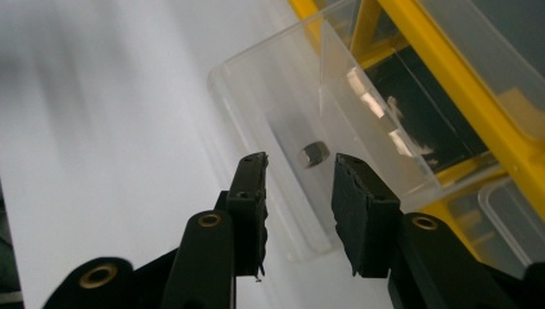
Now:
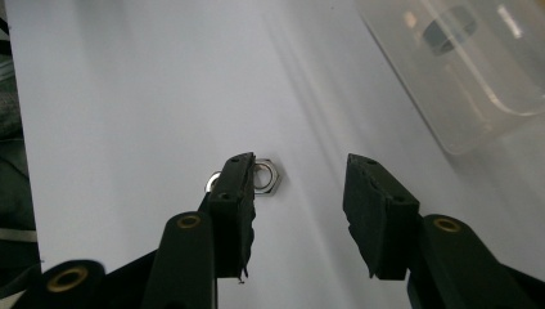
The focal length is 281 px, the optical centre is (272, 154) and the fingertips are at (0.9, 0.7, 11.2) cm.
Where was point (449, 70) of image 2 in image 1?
[314, 180]
